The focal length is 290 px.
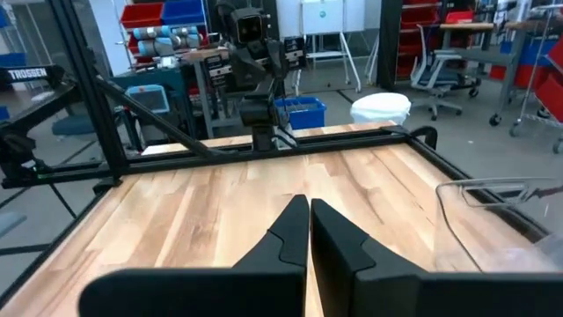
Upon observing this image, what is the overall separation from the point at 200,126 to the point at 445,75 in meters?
2.77

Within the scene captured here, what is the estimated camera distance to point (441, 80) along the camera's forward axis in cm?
320.7

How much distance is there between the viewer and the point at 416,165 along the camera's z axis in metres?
0.61

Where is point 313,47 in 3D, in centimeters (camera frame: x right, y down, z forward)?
(49.2, -178.6, 454.1)

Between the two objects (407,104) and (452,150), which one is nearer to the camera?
(407,104)

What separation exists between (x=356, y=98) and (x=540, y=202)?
3.89 meters

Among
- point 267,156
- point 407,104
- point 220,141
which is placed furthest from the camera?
point 407,104

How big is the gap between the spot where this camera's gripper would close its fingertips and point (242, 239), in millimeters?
363

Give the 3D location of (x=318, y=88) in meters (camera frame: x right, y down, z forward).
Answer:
(0.578, -1.170, 4.682)

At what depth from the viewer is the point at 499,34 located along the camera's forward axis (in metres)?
2.83

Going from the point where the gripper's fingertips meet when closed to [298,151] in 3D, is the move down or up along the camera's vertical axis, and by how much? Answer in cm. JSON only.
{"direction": "up", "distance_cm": 4.0}

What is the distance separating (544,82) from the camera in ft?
8.03

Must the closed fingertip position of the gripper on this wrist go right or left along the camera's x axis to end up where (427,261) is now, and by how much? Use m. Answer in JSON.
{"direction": "right", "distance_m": 0.183}

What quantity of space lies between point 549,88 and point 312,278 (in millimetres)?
3087

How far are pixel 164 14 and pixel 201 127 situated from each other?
6.289 feet

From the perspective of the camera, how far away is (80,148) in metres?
3.01

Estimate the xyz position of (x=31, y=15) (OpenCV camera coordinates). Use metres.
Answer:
(-3.287, -1.882, 3.686)

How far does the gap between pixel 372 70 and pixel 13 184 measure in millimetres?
4665

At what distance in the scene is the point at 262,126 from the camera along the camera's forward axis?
0.69m

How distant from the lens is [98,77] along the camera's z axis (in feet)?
1.96

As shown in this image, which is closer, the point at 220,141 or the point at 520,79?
the point at 220,141

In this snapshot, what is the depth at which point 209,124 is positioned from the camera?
2510 millimetres

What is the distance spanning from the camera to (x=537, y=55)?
2.48m

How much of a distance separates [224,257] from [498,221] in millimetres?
421

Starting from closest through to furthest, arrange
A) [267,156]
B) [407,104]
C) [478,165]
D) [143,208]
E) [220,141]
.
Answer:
[143,208]
[267,156]
[220,141]
[407,104]
[478,165]

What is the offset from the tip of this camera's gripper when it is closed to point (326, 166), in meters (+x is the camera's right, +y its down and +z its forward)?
(0.088, -0.002, 0.528)
